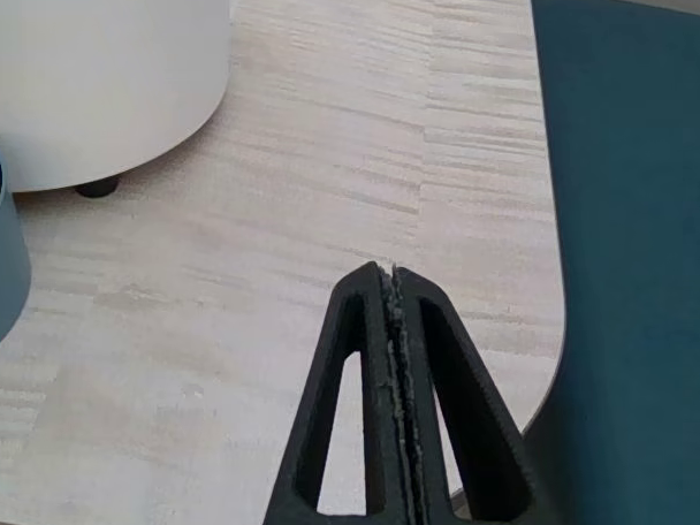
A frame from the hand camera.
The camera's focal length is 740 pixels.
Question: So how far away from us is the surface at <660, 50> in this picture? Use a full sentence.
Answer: The estimated depth of the surface at <660, 50> from the camera is 112.5 cm.

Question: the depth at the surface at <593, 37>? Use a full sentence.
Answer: The picture puts the surface at <593, 37> at a depth of 113.3 cm.

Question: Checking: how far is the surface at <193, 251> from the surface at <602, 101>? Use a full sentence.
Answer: From the surface at <193, 251> to the surface at <602, 101> it is 82.1 cm.

